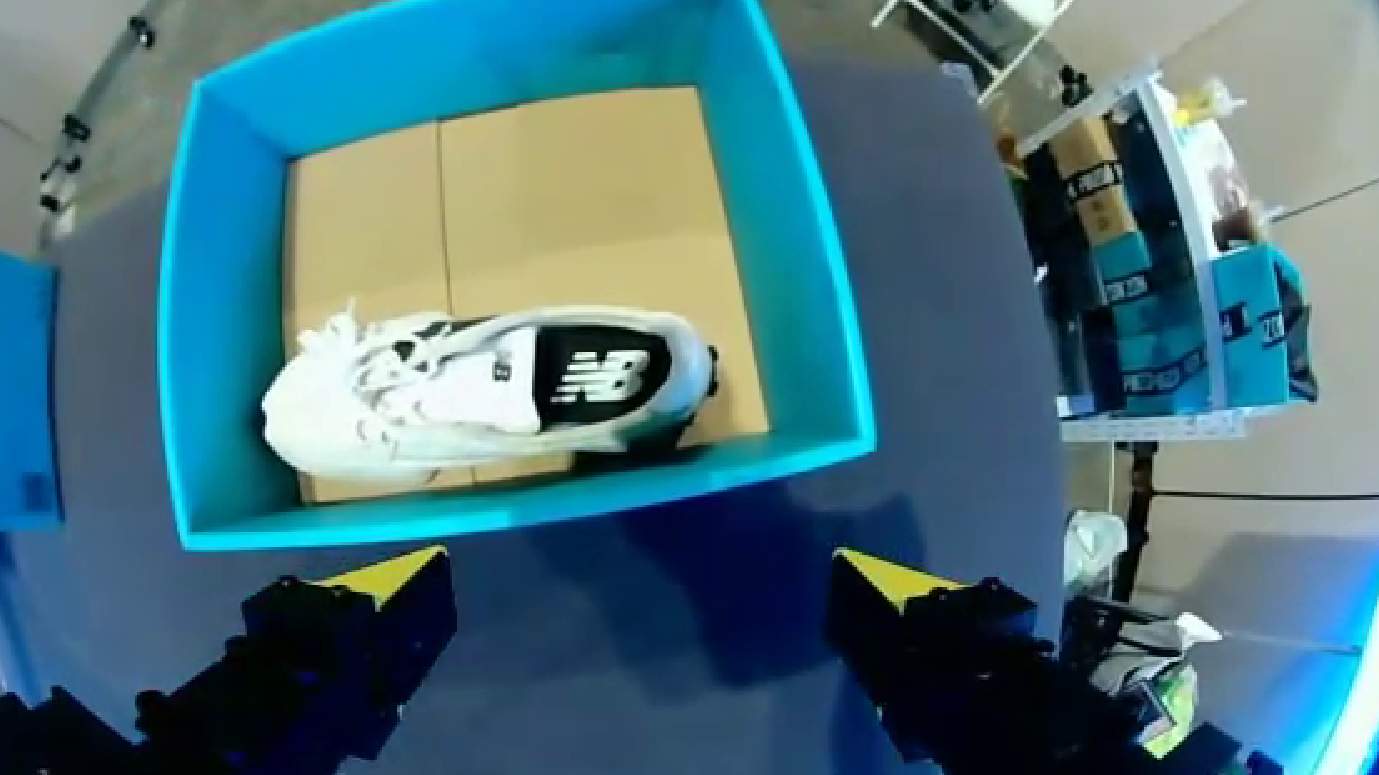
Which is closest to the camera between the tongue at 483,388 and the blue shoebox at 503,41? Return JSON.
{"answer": "tongue"}

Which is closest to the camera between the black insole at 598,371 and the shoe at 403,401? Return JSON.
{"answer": "shoe"}

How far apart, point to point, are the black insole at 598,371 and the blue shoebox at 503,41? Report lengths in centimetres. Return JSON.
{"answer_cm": 23.2}

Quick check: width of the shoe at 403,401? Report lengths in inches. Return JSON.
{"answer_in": 2.9}

